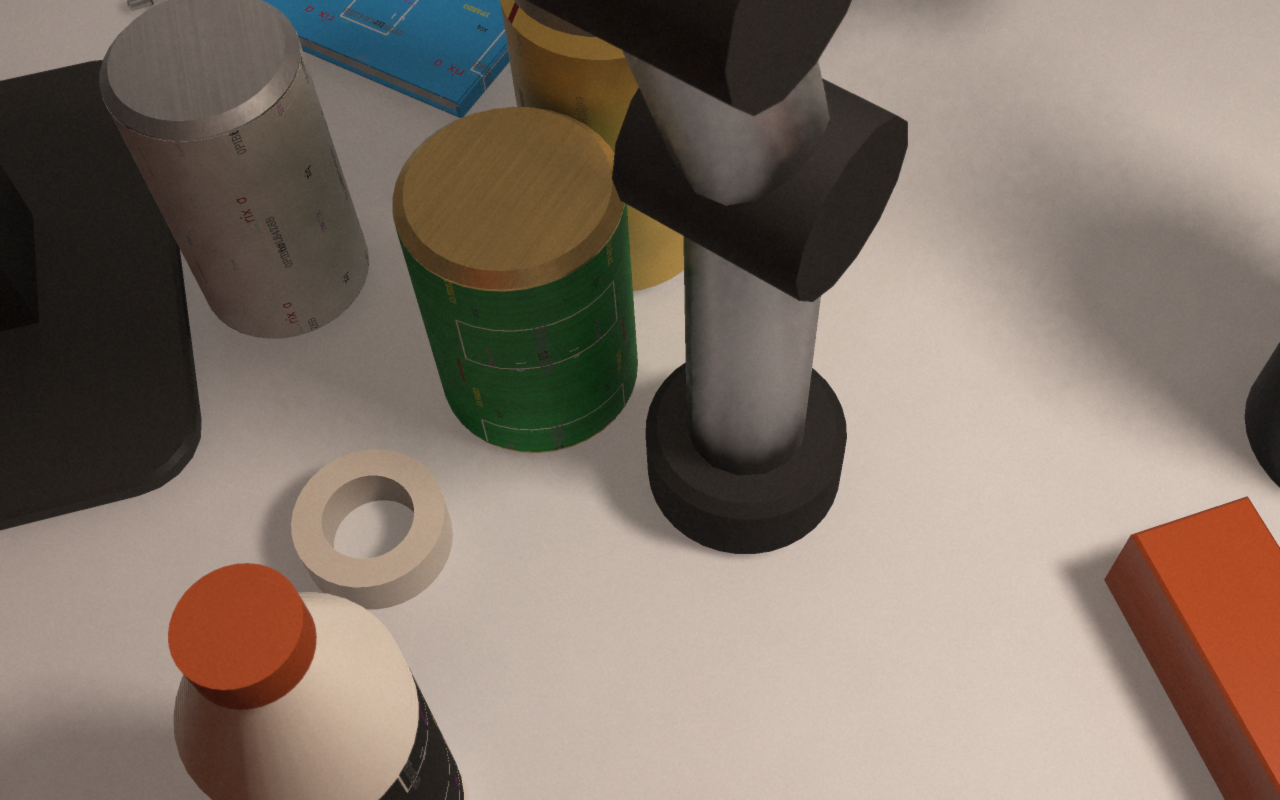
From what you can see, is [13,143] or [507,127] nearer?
[507,127]

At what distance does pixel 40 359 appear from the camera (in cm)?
53.9

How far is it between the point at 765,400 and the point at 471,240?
10.2 cm

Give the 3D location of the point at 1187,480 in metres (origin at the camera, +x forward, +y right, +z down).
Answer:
(0.506, 0.195, 0.029)

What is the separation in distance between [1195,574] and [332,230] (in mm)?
319

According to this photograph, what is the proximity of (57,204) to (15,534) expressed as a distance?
14.5 centimetres

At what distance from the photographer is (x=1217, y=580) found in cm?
44.5

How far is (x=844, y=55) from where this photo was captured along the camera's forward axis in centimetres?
61.9

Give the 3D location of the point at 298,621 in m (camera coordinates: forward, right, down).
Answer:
(0.315, -0.076, 0.049)

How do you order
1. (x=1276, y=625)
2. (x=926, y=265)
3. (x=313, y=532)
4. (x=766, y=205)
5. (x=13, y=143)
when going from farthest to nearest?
(x=13, y=143), (x=926, y=265), (x=313, y=532), (x=1276, y=625), (x=766, y=205)

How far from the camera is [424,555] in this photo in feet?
1.58

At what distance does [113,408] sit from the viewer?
52.7cm

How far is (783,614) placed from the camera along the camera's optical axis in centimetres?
48.5

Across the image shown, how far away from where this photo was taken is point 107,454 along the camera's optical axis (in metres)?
0.52

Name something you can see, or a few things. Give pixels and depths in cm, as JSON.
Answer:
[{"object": "bottle", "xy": [298, 697], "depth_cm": 32.6}]

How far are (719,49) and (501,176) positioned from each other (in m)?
0.21

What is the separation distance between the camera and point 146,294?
0.55m

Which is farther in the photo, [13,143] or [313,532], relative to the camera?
[13,143]
